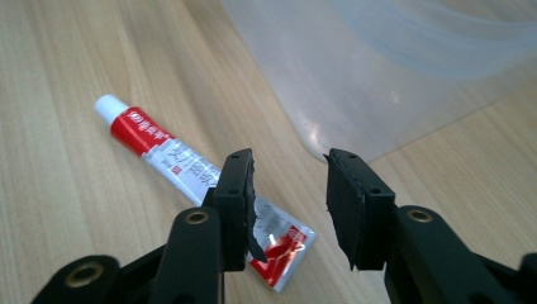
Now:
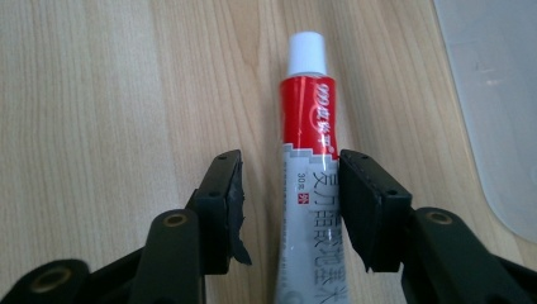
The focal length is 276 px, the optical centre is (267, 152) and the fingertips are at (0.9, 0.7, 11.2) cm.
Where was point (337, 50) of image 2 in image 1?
[185, 81]
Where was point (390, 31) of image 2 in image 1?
[220, 63]
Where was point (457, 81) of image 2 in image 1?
[270, 82]
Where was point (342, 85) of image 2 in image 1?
[192, 101]
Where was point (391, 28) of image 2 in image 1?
[220, 61]
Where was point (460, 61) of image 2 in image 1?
[269, 70]
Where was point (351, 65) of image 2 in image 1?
[196, 88]
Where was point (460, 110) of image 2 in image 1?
[276, 98]
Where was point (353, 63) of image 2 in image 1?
[198, 87]
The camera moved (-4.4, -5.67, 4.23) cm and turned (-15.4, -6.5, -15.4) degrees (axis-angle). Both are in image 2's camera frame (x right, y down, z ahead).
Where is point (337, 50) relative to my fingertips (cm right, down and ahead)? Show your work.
Same point in image 1: (185, 81)
Lens distortion: small
With the camera's turn undone = (185, 81) rotated by (15.4, 6.5, 15.4) degrees = (244, -20)
Shift in x = 244 - 337 = -93 px
Pixels from centre = 244 - 267 = -23 px
Depth = (focal length * move right - pixels from centre * move ahead) / shift = (276 * (-4.4) - (-23) * 4.23) / (-93) = (-1214.4 - (-97.29)) / (-93) = -1117.11 / (-93) = 12.0 cm
Right of the camera = (x - centre x) * depth / focal length = (337 - 267) * 12.0 / 276 = 3.0 cm
Down from the camera = (y - centre y) * depth / focal length = (50 - 152) * 12.0 / 276 = -4.4 cm
From the fingertips = (right, down, depth) - fingertips = (3.0, -4.4, 12.0) - (0.9, 0.7, 11.2) = (2.1, -5.1, 0.8) cm
Between the fingers? no
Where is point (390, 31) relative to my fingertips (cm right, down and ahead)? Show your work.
Same point in image 1: (220, 63)
Lens distortion: small
With the camera's turn undone = (220, 63) rotated by (15.4, 6.5, 15.4) degrees = (287, -34)
Shift in x = 287 - 390 = -103 px
Pixels from centre = 287 - 267 = 20 px
Depth = (focal length * move right - pixels from centre * move ahead) / shift = (276 * (-4.4) - 20 * 4.23) / (-103) = (-1214.4 - 84.6) / (-103) = -1299 / (-103) = 12.6 cm
Right of the camera = (x - centre x) * depth / focal length = (390 - 267) * 12.6 / 276 = 5.6 cm
Down from the camera = (y - centre y) * depth / focal length = (31 - 152) * 12.6 / 276 = -5.5 cm
From the fingertips = (right, down, depth) - fingertips = (5.6, -5.5, 12.6) - (0.9, 0.7, 11.2) = (4.7, -6.2, 1.4) cm
Between the fingers? no
